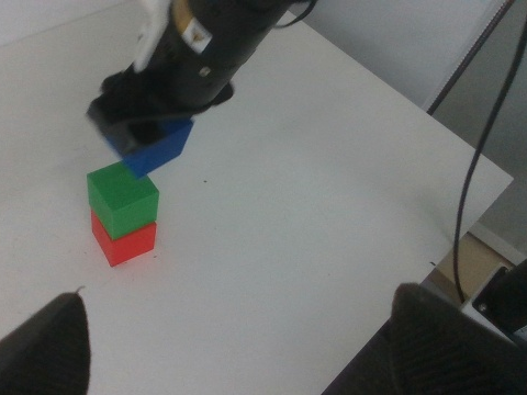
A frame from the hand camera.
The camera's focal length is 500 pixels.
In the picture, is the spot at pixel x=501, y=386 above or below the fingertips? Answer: Below.
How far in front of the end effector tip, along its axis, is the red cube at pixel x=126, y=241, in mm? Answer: Approximately 348 mm.
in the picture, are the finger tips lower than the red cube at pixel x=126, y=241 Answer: Yes.
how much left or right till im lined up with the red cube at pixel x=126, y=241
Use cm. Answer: Left by 10.0 cm.
